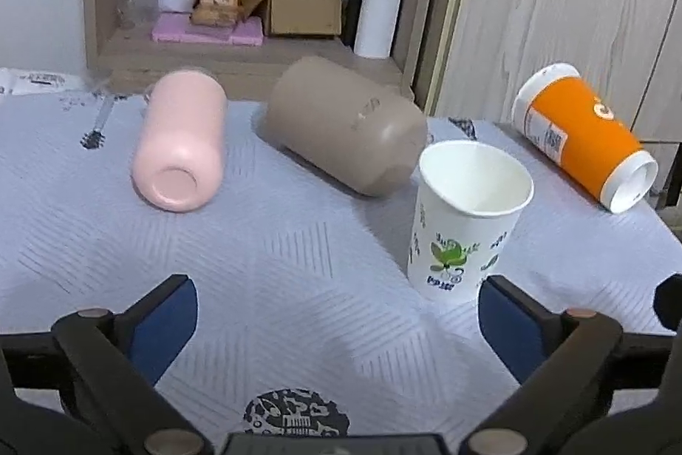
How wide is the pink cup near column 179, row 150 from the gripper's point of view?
Roughly 2.2 in

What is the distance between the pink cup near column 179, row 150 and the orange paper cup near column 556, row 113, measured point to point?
Roughly 13.0 in

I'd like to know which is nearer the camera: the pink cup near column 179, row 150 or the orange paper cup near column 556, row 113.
The pink cup

